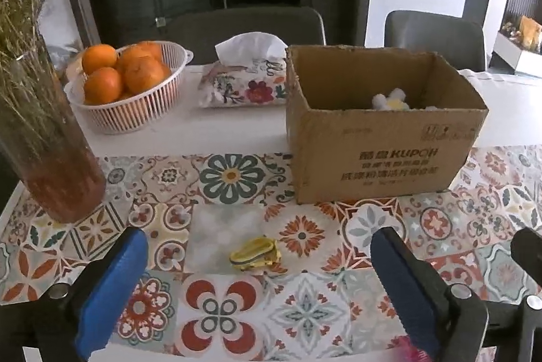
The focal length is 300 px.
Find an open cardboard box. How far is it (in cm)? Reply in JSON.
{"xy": [379, 138], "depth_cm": 30.0}
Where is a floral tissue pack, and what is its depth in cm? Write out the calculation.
Pixel: (242, 86)
Opposite edges: (241, 34), (244, 106)
Span in pixels = √((244 - 241)² + (106 - 34)²) = 72 px
True span ≈ 13.1 cm
Depth = focal length × true span / span in pixels = 300 × 13.1 / 72 = 54.6 cm
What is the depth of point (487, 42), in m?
2.179
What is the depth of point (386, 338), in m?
0.246
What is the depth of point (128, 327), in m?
0.265
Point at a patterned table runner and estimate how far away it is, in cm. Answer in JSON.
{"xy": [311, 309], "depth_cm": 28.2}
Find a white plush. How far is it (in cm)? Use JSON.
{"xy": [393, 100], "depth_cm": 40.4}
